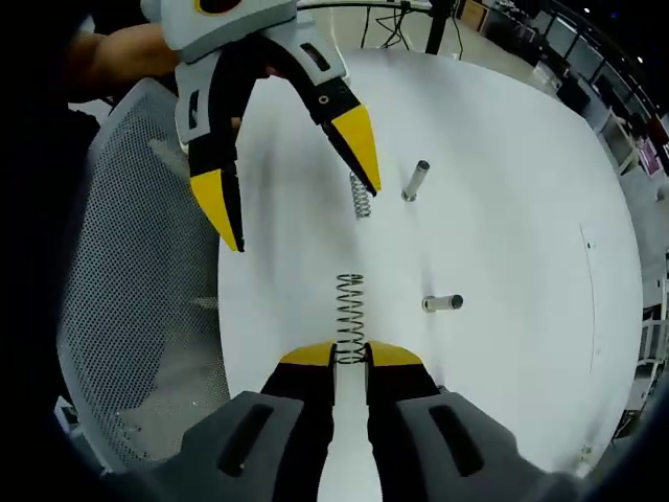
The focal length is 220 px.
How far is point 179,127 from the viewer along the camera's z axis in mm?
87

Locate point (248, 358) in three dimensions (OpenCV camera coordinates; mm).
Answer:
(-94, 109, 187)

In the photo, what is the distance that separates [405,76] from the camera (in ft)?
0.997

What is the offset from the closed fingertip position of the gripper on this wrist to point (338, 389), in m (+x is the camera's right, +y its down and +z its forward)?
(-0.008, 0.072, 0.054)

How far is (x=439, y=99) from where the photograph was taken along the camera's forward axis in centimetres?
28.6

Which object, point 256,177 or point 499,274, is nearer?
point 499,274

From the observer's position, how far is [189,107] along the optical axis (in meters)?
0.085

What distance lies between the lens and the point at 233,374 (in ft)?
0.595

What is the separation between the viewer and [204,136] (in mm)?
94

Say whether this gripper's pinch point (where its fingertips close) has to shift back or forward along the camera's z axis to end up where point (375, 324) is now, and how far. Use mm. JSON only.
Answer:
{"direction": "forward", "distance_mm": 71}

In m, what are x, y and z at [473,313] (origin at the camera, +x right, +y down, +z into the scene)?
(0.136, 0.068, 0.196)

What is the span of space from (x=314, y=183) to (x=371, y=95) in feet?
0.612

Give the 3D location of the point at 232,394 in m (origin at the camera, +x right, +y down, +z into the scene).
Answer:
(-0.116, 0.154, 0.175)

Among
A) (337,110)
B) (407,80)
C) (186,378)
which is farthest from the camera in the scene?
(407,80)

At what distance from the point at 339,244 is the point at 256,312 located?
106mm

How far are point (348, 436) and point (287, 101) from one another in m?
0.440

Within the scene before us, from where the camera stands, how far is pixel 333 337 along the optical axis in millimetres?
194

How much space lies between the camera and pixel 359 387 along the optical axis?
7.07 inches

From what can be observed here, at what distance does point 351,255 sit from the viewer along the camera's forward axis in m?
0.215

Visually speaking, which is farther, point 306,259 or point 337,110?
point 306,259

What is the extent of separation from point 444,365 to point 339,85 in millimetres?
247

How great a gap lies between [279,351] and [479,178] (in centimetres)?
31.0

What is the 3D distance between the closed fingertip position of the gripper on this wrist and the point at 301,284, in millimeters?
96

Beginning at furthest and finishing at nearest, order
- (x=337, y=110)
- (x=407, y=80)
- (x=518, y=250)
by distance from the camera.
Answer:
(x=407, y=80), (x=518, y=250), (x=337, y=110)

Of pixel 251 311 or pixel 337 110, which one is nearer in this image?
pixel 337 110

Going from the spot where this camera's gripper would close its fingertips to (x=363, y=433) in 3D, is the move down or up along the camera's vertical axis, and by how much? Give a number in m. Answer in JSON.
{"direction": "down", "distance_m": 0.123}
